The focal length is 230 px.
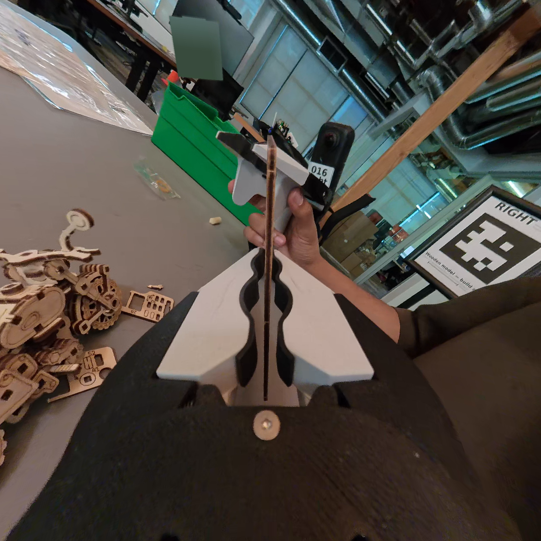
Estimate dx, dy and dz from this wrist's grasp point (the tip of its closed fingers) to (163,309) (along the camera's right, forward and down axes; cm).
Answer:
(-9.0, 3.7, 4.7)

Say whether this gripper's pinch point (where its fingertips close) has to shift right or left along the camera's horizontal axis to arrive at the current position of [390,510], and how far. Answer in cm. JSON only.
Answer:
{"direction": "right", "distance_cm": 2.1}

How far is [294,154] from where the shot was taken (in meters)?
1.55

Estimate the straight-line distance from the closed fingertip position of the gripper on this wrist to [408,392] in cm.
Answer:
11.0

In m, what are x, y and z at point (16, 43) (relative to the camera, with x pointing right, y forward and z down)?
(-0.371, 0.332, -0.332)

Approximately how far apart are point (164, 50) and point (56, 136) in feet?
10.64

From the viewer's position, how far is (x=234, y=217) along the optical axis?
0.44 metres

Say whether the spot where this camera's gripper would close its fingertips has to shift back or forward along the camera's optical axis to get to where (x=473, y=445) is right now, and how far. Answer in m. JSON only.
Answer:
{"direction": "forward", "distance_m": 0.035}

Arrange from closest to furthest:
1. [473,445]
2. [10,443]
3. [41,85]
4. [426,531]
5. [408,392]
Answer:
[426,531]
[408,392]
[10,443]
[473,445]
[41,85]

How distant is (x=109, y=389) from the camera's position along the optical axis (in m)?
0.06

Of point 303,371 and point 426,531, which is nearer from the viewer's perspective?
point 426,531

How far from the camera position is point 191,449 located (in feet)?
0.15

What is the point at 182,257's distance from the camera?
25.8 cm

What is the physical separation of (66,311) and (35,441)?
5.9 centimetres

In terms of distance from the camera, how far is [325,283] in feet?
1.12

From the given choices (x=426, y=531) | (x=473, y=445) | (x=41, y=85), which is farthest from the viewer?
(x=41, y=85)

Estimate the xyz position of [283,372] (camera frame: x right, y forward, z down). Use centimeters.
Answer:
(0.4, 7.6, 3.4)

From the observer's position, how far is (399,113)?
154.76 inches

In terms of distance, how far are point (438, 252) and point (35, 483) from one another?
2.888 ft

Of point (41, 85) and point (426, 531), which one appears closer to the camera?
point (426, 531)

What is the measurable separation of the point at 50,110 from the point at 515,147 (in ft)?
15.20

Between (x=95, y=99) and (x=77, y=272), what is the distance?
38.7cm

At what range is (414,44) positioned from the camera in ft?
10.65

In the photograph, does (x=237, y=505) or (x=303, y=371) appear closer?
(x=237, y=505)

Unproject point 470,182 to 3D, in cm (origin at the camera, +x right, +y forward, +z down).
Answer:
(371.9, 422.8, -163.5)

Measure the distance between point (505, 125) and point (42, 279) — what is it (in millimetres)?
4061

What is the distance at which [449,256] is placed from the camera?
0.68 metres
